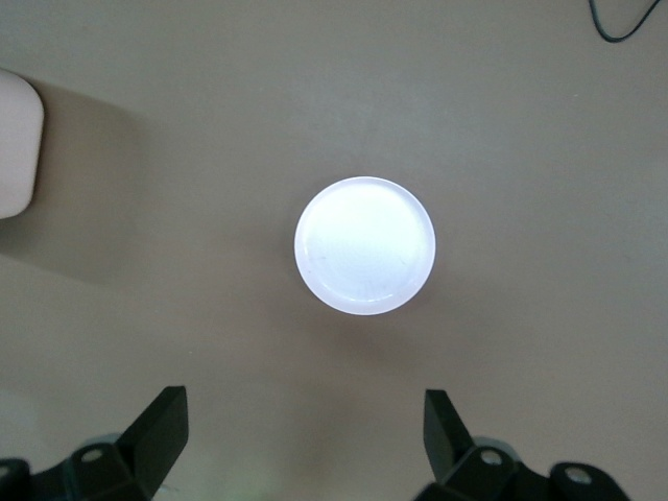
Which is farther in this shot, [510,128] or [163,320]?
[163,320]

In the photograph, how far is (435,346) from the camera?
570 millimetres

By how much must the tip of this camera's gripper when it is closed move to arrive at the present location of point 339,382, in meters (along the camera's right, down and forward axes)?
(0.015, 0.131, 0.427)

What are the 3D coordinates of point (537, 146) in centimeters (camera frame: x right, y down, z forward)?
(25.7, -13.5, 51.4)

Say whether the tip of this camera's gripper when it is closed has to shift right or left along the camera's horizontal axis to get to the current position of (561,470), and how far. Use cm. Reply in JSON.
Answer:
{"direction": "right", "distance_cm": 6.7}

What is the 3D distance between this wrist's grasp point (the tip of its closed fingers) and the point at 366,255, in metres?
0.396

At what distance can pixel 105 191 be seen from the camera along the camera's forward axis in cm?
56.9

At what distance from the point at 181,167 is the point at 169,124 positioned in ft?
0.192

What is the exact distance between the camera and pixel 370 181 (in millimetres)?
527

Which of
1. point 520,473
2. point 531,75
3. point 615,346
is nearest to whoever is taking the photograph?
point 520,473

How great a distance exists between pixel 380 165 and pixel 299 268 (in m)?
0.176

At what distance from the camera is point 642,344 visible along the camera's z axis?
0.547 meters

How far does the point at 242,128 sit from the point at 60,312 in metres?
0.396

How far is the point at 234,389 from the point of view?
0.606 metres

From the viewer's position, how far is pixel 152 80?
53.7 centimetres

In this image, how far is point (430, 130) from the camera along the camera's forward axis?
521 mm

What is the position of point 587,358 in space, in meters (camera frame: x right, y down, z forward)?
(0.348, 0.148, 0.556)

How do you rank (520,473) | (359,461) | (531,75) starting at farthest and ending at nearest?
(359,461)
(531,75)
(520,473)

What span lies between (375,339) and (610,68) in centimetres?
45.7

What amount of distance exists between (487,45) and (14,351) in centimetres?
81.5

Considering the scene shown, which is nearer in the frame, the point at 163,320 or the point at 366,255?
the point at 366,255

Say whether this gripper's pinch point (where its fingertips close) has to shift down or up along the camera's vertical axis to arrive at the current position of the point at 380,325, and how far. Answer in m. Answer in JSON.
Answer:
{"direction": "down", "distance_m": 0.043}

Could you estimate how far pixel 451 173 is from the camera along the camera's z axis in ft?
1.734

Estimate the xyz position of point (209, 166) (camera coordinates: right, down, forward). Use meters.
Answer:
(-0.174, -0.117, 0.551)

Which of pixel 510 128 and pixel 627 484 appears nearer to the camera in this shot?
pixel 510 128

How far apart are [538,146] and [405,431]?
438 mm

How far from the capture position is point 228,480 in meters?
0.634
